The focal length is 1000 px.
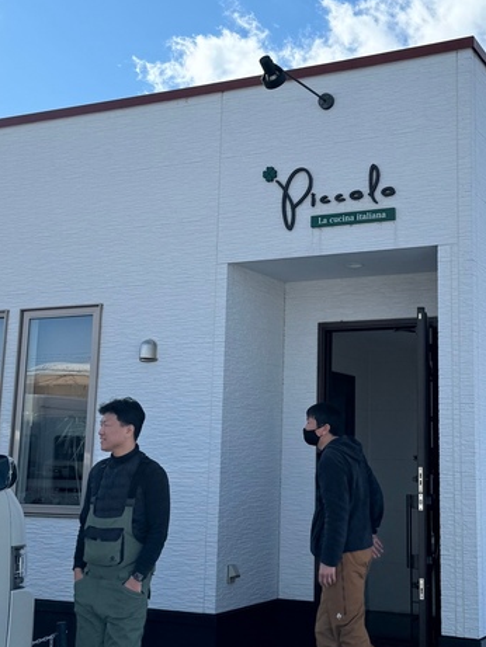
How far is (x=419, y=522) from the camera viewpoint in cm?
679

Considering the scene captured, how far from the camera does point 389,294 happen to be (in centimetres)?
772

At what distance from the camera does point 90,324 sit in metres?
7.95

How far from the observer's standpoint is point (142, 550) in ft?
17.1

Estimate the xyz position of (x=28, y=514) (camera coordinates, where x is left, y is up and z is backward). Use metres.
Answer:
(1.62, -1.45, -7.88)

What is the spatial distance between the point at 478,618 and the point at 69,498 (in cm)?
327

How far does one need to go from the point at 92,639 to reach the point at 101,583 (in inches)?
11.0

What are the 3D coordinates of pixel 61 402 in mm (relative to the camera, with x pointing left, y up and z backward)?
(1415, -607, -8020)

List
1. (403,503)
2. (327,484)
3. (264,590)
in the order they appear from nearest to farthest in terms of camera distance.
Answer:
(327,484) → (264,590) → (403,503)

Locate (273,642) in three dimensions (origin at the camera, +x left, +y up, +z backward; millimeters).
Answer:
(-238, -2417, -7800)

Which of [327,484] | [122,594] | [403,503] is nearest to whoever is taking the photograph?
[122,594]

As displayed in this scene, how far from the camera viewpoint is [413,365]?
9932mm

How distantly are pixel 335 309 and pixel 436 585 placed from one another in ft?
7.46

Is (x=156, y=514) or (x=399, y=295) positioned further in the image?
(x=399, y=295)

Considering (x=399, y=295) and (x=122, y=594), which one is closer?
(x=122, y=594)

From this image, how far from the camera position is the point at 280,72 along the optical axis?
7.10 meters

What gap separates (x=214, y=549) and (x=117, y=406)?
1.98m

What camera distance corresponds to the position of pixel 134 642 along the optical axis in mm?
5140

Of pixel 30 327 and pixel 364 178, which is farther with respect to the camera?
pixel 30 327

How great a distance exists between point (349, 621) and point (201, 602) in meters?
1.34

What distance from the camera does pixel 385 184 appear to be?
686 cm

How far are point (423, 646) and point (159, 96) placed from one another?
4473 mm

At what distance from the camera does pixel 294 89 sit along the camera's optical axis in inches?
289
